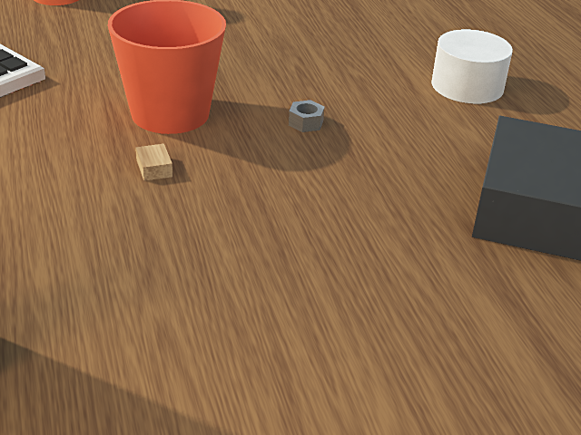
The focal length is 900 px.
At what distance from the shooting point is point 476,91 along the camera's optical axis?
753 mm

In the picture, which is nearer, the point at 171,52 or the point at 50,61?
the point at 171,52

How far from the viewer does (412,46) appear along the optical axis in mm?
844

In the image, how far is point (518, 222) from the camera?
1.937 feet

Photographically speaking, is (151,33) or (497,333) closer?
(497,333)

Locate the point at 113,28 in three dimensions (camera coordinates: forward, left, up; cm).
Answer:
(67.5, 13.3, 14.3)

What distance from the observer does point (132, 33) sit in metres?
0.703

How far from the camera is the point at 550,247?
59.4 cm

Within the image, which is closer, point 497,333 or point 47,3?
point 497,333

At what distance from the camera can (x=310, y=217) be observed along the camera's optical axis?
618 mm

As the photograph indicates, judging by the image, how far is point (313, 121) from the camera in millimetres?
705

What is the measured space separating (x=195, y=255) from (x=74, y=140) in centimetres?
16.7

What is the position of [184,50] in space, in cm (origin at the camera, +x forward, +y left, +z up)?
(64.4, 7.6, 12.0)

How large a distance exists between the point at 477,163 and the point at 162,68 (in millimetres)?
248

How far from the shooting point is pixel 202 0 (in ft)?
2.973

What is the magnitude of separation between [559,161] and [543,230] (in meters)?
0.055

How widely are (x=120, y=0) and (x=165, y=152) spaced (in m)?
0.307
